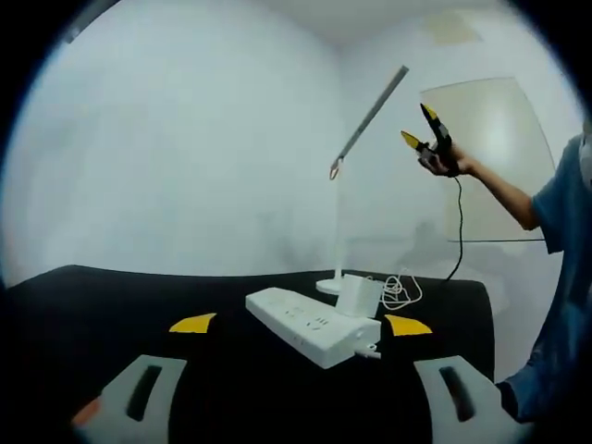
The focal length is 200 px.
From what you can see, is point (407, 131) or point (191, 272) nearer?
point (191, 272)

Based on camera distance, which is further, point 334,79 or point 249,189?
point 334,79

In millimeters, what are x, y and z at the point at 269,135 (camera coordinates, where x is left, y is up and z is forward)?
(129, 381, 746)

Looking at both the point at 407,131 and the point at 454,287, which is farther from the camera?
the point at 407,131

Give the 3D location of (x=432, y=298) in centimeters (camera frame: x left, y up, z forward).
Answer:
(-32.3, -17.5, 37.6)

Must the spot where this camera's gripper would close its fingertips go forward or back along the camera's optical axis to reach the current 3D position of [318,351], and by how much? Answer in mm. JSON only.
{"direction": "forward", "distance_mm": 38}

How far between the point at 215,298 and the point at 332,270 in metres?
0.649

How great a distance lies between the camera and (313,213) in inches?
34.91

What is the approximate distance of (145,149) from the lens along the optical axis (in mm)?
434

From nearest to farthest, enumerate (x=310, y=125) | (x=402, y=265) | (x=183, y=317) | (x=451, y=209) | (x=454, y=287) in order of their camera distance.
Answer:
(x=183, y=317), (x=454, y=287), (x=451, y=209), (x=402, y=265), (x=310, y=125)

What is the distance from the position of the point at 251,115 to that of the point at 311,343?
0.799 metres

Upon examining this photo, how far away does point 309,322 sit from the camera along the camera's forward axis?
21.1 cm

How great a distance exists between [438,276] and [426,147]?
536mm

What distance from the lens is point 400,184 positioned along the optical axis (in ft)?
2.656

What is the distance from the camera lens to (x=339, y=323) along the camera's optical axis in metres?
0.201

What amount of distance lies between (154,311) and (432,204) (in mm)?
943

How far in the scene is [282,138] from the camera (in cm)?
78.8

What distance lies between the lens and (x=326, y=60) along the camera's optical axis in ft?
3.464

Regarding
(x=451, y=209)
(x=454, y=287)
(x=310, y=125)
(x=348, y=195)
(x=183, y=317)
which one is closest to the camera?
(x=183, y=317)

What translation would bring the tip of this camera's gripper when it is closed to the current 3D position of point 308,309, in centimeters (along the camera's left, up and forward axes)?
(-1.3, -6.2, 12.5)

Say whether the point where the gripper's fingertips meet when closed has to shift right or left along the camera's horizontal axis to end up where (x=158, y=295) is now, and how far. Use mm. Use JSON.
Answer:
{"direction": "left", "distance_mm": 280}

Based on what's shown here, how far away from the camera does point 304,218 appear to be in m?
0.853

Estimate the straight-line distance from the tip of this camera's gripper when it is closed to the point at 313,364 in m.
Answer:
0.100

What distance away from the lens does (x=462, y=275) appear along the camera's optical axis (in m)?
0.549

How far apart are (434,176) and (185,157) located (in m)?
0.966

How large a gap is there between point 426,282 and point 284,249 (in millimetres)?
564

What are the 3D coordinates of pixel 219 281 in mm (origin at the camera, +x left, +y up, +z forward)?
(231, -156, 509)
